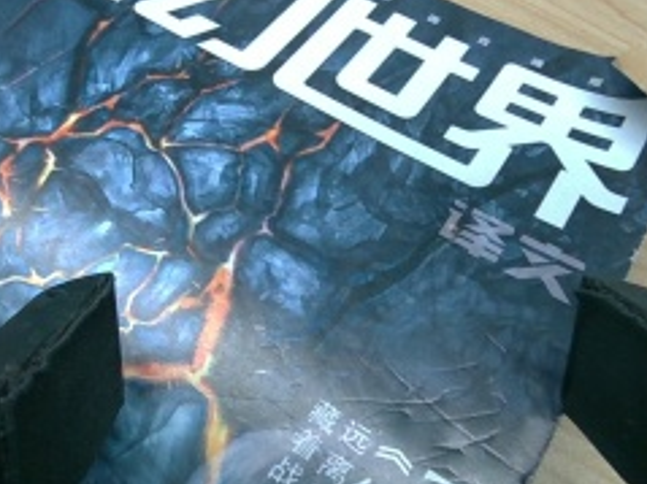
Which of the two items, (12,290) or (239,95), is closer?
(12,290)

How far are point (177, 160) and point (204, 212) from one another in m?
0.015

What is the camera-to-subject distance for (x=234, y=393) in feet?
0.339

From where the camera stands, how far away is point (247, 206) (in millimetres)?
123

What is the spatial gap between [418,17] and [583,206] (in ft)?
0.220

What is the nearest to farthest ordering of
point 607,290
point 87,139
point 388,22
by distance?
point 607,290 < point 87,139 < point 388,22

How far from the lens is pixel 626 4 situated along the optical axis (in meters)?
0.210

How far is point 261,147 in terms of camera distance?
13.2 centimetres

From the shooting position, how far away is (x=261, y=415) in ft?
0.333

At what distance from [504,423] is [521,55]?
0.093 m

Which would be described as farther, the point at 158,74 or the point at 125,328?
the point at 158,74

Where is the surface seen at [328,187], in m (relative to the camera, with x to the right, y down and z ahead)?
(0.001, -0.012, 0.127)

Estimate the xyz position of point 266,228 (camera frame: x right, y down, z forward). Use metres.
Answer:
(-0.012, -0.003, 0.121)

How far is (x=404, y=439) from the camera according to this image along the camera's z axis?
10.0 centimetres

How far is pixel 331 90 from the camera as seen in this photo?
0.142 metres

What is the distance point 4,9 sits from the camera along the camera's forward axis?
0.147 m

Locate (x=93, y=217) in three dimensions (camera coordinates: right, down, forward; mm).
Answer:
(-47, -5, 119)

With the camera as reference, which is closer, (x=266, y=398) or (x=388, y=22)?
(x=266, y=398)

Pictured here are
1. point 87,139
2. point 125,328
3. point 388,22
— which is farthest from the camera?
point 388,22

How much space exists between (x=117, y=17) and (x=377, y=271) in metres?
0.095

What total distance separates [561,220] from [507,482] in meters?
0.055

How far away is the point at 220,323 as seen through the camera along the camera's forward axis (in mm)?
110

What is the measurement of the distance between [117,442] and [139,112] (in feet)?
0.244
